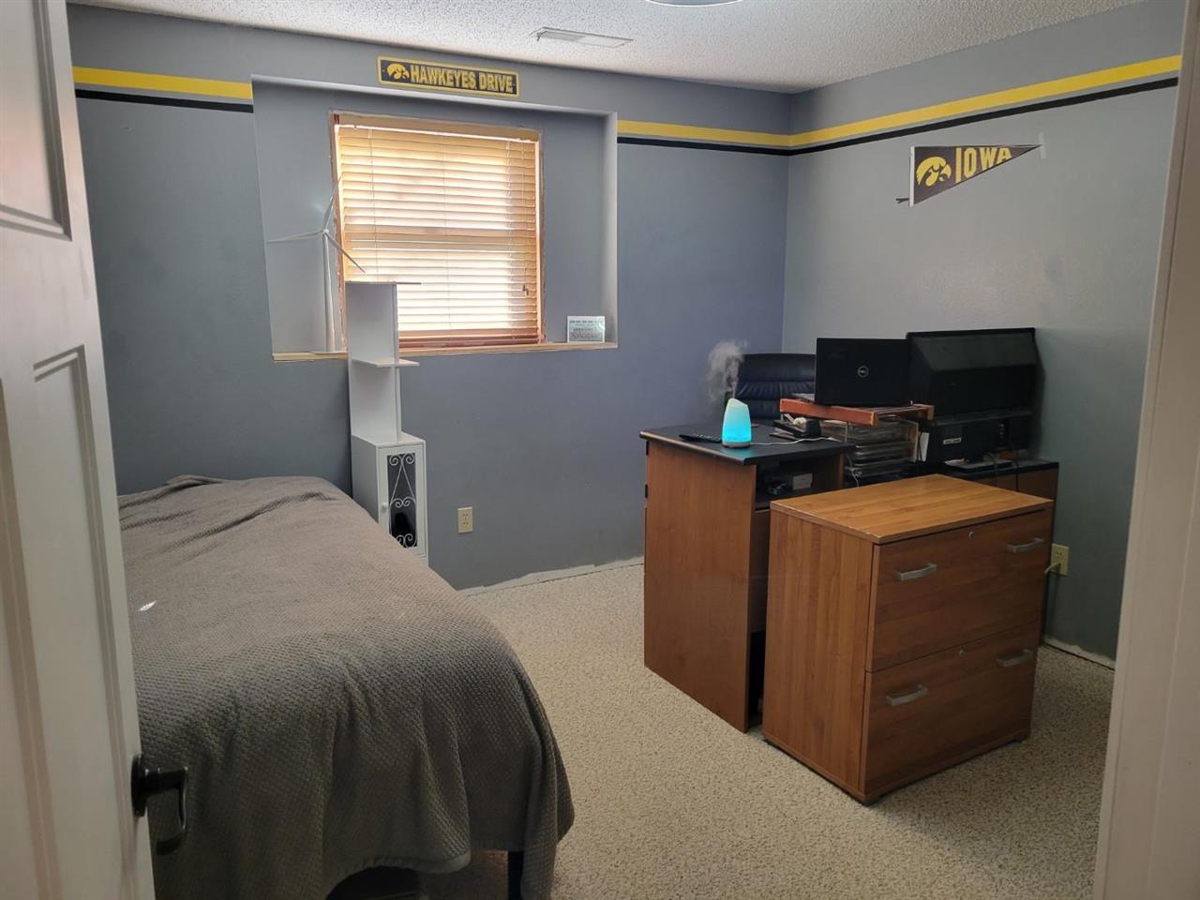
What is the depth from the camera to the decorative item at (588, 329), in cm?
431.2
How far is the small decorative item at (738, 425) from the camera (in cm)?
296.1
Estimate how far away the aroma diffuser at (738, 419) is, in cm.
296.1
